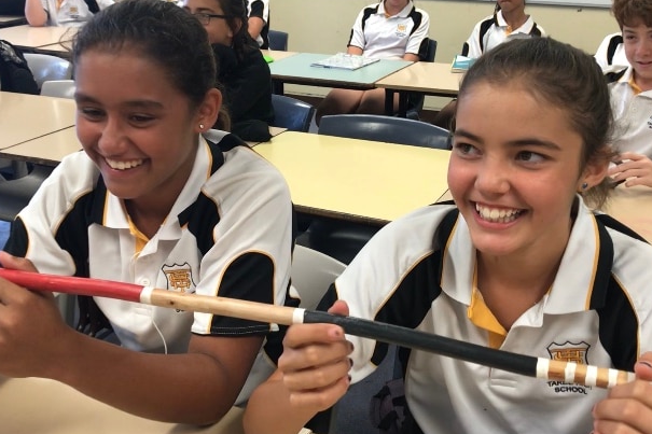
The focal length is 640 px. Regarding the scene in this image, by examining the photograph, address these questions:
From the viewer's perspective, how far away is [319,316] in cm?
72

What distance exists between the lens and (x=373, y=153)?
86.5 inches

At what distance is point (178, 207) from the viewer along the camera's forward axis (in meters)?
1.15

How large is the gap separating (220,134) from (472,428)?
732 mm

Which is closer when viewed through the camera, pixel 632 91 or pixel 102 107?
pixel 102 107

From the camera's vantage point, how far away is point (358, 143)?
2.30m

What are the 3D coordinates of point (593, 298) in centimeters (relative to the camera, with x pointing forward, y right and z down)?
(94, 39, 12)

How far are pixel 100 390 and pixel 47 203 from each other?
453 mm

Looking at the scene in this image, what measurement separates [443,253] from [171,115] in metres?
0.52

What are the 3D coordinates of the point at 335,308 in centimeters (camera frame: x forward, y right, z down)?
(77, 1, 11)

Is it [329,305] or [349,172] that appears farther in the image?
[349,172]

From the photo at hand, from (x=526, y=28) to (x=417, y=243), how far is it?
11.6ft

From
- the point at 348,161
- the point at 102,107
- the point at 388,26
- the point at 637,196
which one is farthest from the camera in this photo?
the point at 388,26

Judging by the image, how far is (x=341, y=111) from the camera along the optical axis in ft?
13.7

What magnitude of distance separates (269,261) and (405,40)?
3.73 meters

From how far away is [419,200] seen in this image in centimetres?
185

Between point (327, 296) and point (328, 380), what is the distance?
300mm

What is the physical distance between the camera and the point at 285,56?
155 inches

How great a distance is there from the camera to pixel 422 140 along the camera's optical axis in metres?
2.31

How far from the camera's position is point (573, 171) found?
0.93 meters

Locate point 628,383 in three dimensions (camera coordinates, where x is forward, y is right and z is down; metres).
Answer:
(0.67, 0.32, 0.17)

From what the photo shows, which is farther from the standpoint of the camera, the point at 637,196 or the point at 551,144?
the point at 637,196

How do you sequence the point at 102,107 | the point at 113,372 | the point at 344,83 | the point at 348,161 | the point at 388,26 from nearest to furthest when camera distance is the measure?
the point at 113,372, the point at 102,107, the point at 348,161, the point at 344,83, the point at 388,26
